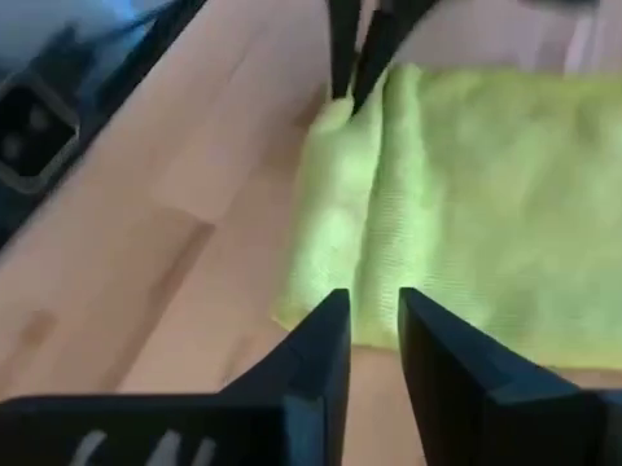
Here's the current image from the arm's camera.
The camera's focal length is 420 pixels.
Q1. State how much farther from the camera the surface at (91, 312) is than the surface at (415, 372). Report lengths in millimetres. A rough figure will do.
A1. Looks like 114 mm.

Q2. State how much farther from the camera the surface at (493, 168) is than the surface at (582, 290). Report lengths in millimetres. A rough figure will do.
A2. Looks like 29 mm.

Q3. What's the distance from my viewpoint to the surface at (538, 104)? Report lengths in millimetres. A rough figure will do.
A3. About 218 mm from the camera.

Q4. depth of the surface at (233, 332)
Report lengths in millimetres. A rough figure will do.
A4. Maybe 189 mm.

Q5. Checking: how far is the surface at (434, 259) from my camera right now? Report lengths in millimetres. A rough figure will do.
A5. Around 190 mm.

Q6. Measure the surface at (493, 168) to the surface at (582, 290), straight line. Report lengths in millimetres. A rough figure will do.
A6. roughly 70 mm

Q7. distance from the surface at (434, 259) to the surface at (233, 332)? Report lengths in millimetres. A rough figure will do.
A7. About 97 mm, straight-line.

